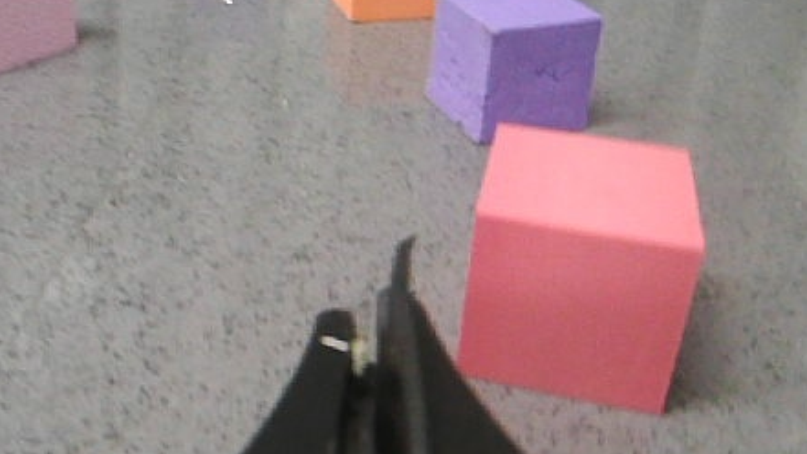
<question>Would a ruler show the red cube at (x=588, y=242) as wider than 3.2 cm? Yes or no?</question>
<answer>yes</answer>
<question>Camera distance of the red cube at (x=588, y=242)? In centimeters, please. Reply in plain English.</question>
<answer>Looking through the camera, the red cube at (x=588, y=242) is about 24.6 cm away.</answer>
